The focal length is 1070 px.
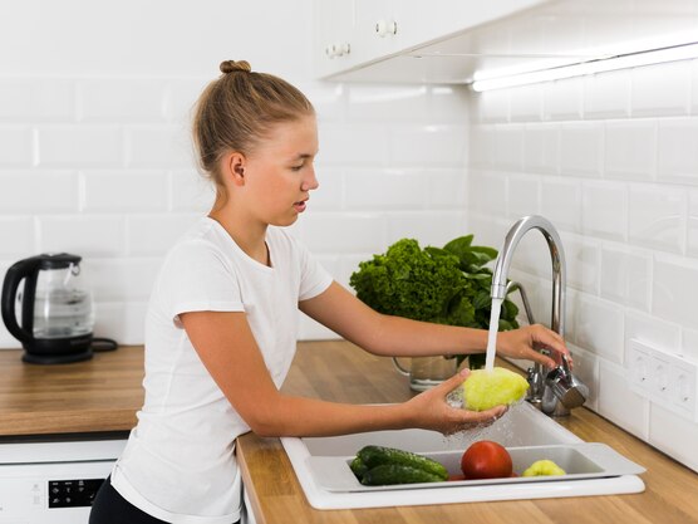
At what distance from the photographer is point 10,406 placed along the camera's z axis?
210 centimetres

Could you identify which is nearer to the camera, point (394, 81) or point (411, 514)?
point (411, 514)

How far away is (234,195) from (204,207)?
34.3 inches

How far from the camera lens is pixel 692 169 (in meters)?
1.61

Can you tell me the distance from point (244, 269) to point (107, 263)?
941 millimetres

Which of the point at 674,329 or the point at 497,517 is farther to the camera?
the point at 674,329

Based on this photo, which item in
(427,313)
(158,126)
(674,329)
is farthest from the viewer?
(158,126)

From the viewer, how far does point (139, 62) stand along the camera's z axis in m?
2.64

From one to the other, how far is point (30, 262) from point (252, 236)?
80cm

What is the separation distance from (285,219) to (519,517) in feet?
2.18

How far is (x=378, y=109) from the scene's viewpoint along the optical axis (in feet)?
9.11

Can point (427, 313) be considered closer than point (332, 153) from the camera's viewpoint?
Yes

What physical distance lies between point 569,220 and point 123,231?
1.14 metres

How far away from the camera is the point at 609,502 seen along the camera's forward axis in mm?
1493

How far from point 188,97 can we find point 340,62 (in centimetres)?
47

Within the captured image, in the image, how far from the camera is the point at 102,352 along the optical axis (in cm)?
261

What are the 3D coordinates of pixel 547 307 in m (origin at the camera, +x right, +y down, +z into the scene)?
(0.41, 0.09, 2.22)

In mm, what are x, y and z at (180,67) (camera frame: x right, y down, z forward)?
(-419, -482, 2660)

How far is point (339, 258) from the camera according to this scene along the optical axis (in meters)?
2.79

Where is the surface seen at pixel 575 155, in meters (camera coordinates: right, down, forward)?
(0.43, -0.20, 2.06)

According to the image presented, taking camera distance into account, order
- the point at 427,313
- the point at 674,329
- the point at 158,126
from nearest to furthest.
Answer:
the point at 674,329 → the point at 427,313 → the point at 158,126

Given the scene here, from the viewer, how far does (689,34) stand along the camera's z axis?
1.51 m

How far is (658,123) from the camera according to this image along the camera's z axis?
1720mm
